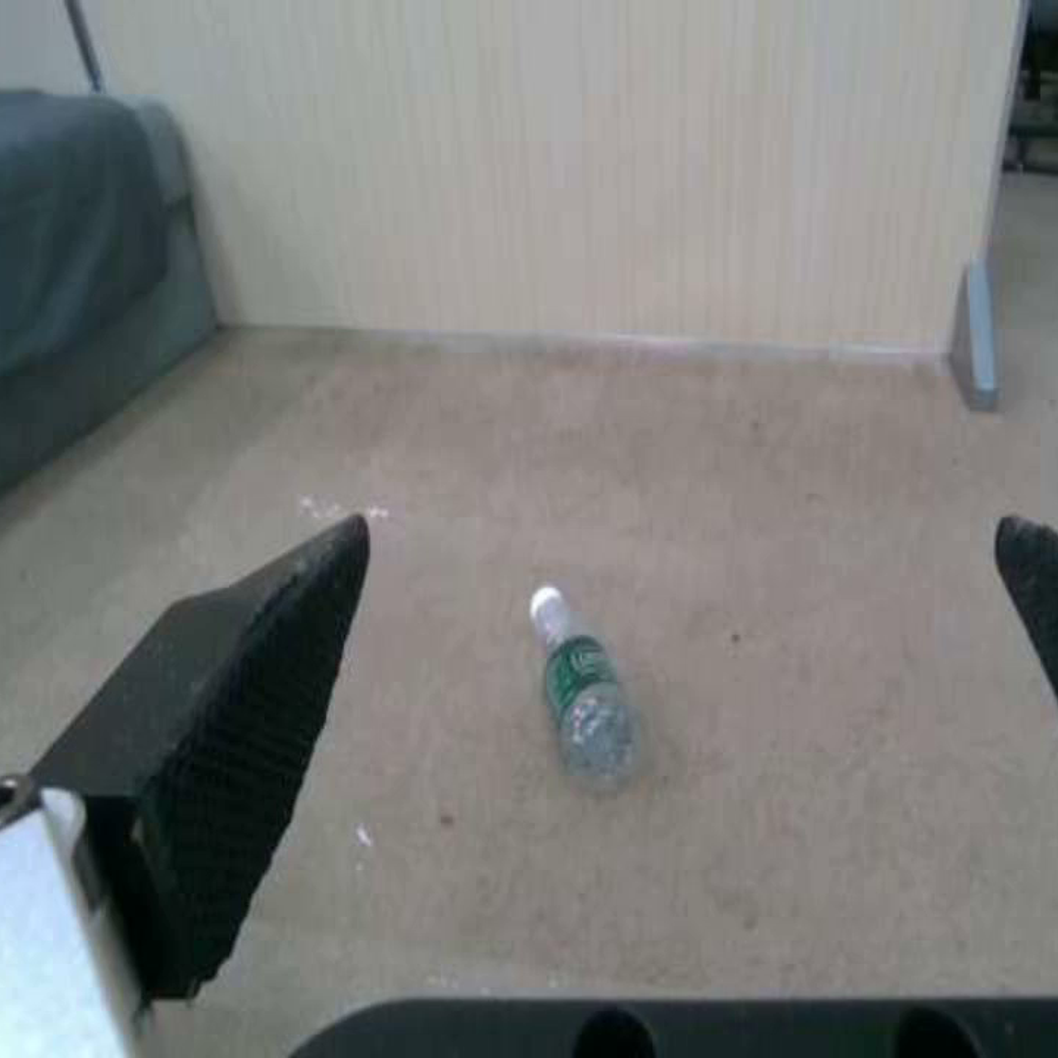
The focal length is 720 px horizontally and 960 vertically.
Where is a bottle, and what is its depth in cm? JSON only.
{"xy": [595, 722], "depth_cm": 51.1}
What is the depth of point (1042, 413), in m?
0.932
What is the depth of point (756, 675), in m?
0.617
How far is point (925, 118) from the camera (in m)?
0.939
